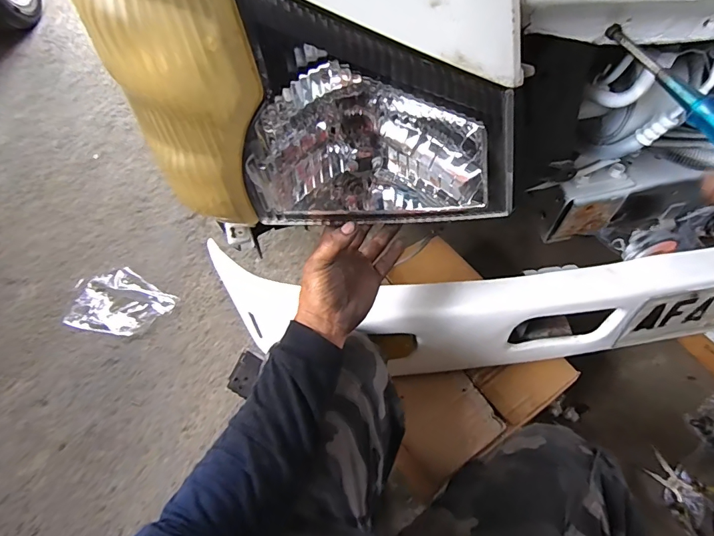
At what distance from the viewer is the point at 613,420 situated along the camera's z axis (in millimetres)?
937

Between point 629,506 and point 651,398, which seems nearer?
point 629,506

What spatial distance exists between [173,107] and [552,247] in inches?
39.57

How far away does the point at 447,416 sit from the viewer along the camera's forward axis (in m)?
0.74

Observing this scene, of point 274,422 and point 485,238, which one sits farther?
point 485,238

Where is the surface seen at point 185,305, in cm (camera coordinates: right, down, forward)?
(-43.9, 9.5, 109.9)

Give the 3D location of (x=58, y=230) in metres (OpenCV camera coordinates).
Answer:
(-0.864, -0.110, 1.251)

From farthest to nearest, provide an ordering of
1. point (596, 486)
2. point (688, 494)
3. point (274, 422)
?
point (688, 494), point (596, 486), point (274, 422)

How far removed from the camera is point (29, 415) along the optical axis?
0.95 m

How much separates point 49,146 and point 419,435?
153.8 centimetres

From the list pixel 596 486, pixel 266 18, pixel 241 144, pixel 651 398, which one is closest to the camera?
pixel 266 18

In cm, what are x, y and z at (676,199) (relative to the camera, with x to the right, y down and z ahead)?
(51.0, -10.9, 65.7)

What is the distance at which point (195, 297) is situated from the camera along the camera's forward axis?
1.11 m

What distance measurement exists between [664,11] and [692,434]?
90.1cm

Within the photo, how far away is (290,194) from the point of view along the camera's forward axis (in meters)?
0.47

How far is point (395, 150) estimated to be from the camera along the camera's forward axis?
48.9cm

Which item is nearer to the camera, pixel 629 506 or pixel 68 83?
pixel 629 506

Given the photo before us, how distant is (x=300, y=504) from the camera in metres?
0.44

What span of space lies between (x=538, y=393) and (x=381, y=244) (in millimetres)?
467

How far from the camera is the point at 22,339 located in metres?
1.05

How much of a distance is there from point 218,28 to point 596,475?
0.58 meters

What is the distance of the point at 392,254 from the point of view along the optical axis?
19.89 inches

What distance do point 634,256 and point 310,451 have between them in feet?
1.90
